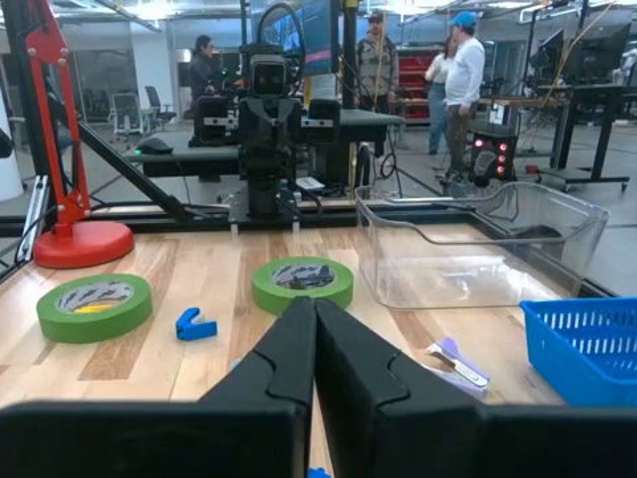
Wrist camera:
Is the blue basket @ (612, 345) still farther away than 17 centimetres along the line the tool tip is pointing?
yes
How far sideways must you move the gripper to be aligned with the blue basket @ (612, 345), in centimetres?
29.9 right
